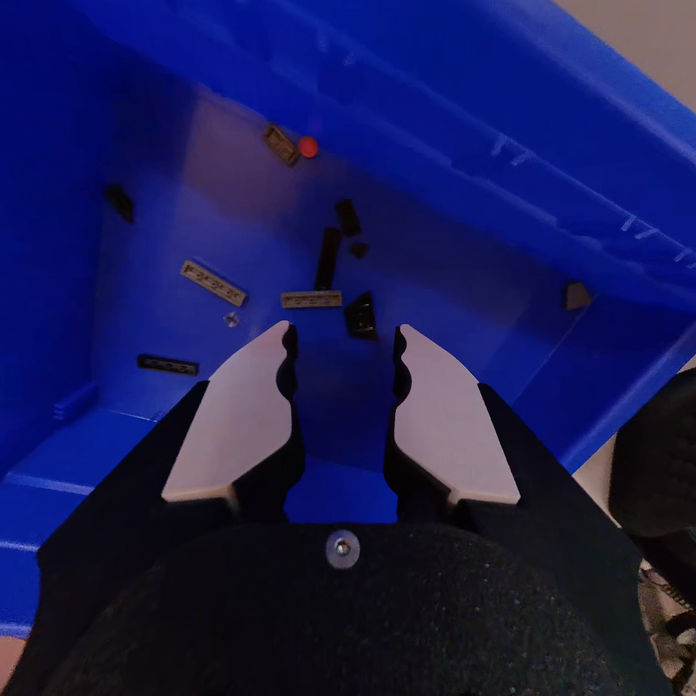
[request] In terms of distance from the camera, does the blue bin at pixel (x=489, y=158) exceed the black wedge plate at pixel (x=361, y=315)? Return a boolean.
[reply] false
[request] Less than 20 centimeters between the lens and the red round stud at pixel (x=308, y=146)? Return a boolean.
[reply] true
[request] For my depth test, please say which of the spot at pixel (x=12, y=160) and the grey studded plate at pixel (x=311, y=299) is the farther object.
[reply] the grey studded plate at pixel (x=311, y=299)
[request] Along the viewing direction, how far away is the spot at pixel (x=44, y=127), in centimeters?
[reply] 10.0 centimeters from the camera.
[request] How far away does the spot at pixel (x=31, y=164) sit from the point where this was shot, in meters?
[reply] About 0.100 meters.
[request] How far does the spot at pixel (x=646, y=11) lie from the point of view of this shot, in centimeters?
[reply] The spot at pixel (x=646, y=11) sits about 12.1 centimeters away.
